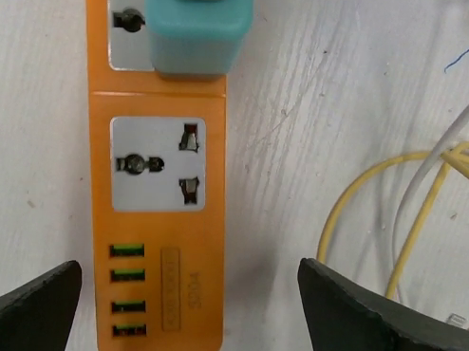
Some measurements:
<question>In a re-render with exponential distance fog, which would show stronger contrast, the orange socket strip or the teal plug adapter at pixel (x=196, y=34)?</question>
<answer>the teal plug adapter</answer>
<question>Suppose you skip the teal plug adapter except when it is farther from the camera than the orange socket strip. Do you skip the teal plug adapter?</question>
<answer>yes</answer>
